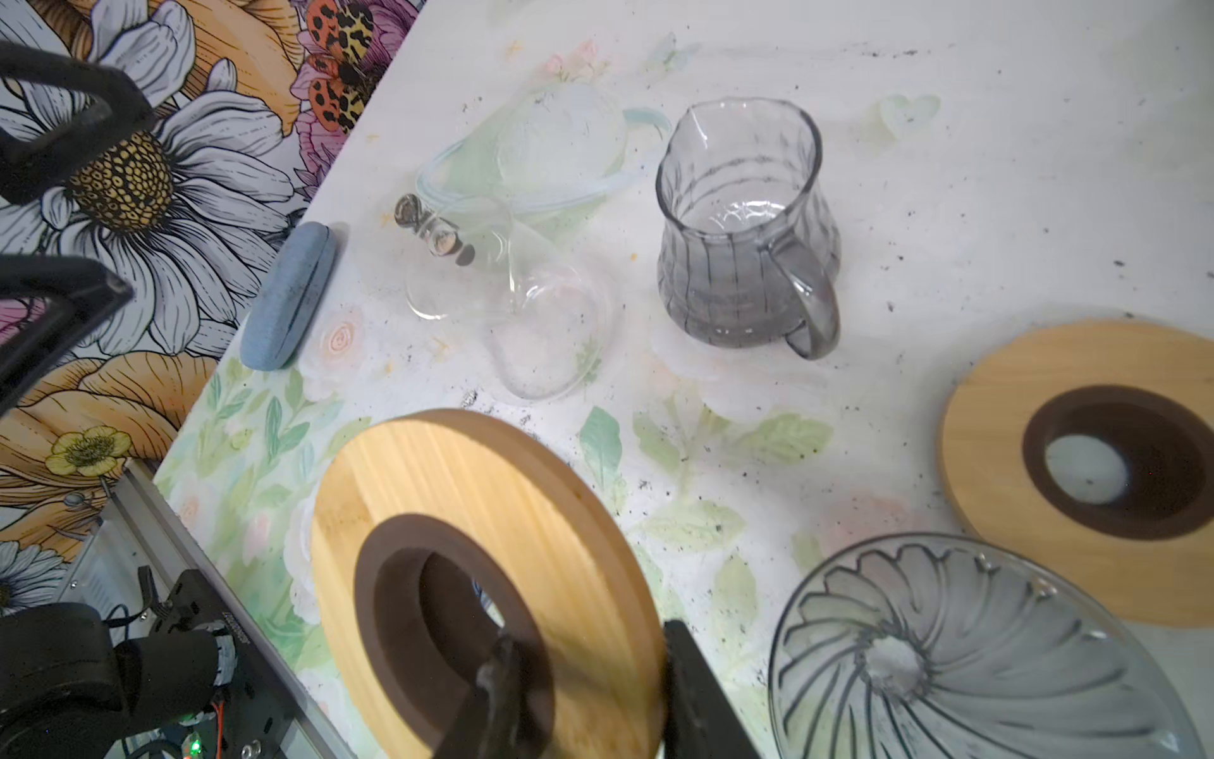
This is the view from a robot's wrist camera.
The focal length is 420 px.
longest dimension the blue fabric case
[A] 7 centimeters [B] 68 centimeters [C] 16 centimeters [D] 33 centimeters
[C]
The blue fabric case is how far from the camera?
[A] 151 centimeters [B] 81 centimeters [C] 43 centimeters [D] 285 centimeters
[C]
